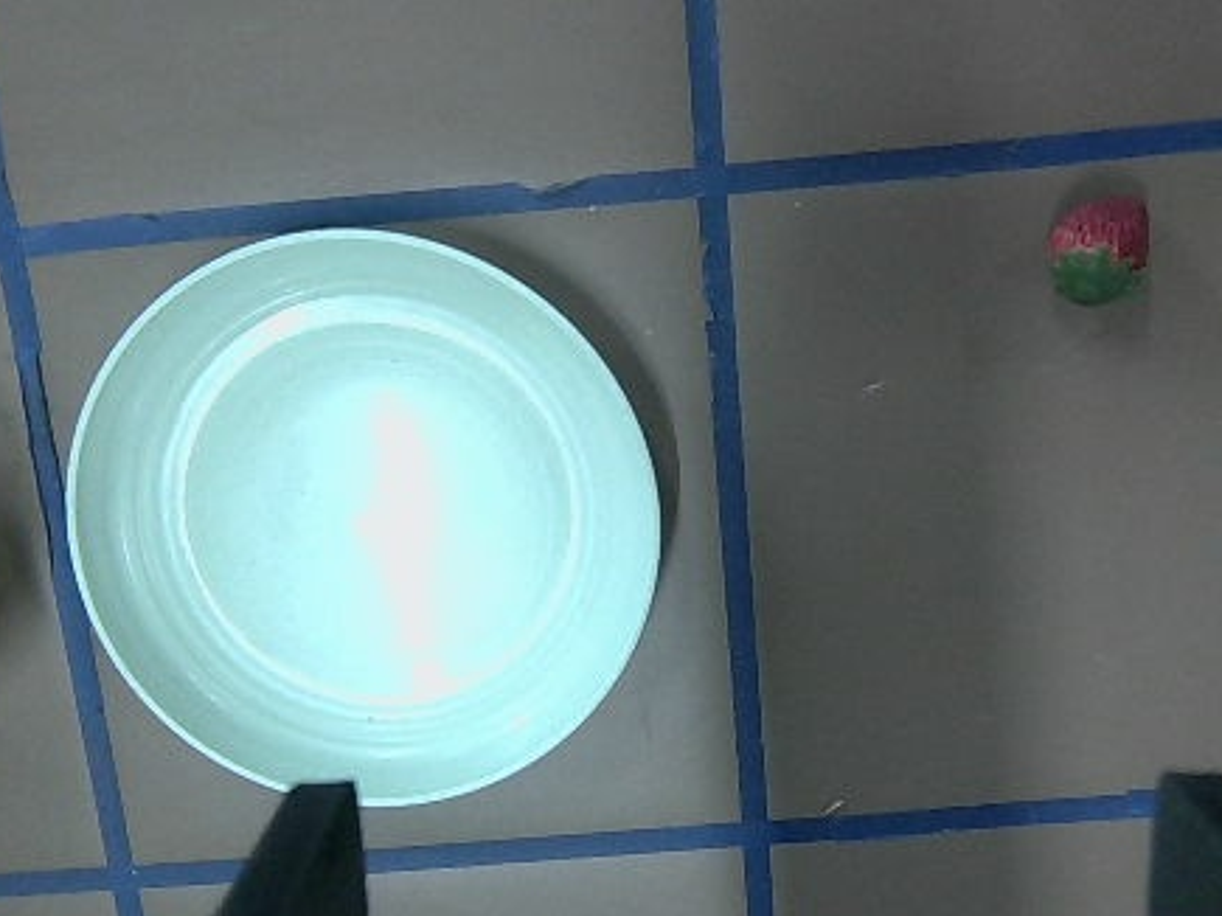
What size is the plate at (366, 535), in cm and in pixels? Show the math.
Real size ≈ 19.7 cm
Opposite edges: (68, 518), (658, 518)
Size in pixels = 658 - 68 = 590 px
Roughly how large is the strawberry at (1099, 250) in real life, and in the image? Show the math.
Real size ≈ 3.3 cm
Opposite edges: (1099, 200), (1099, 302)
Size in pixels = 302 - 200 = 102 px
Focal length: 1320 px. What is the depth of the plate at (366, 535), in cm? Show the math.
Distance from the camera = focal length * real size / size in pixels = 1320 * 19.7 / 590 = 44.1 cm
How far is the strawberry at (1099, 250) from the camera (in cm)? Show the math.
Distance from the camera = focal length * real size / size in pixels = 1320 * 3.3 / 102 = 42.7 cm
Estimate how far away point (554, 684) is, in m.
0.458
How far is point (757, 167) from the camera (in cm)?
43.3
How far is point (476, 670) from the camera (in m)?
0.466
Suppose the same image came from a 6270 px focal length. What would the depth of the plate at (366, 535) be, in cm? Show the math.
Distance from the camera = focal length * real size / size in pixels = 6270 * 19.7 / 590 = 209.4 cm
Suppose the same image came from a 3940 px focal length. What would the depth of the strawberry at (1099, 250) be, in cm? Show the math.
Distance from the camera = focal length * real size / size in pixels = 3940 * 3.3 / 102 = 127.5 cm
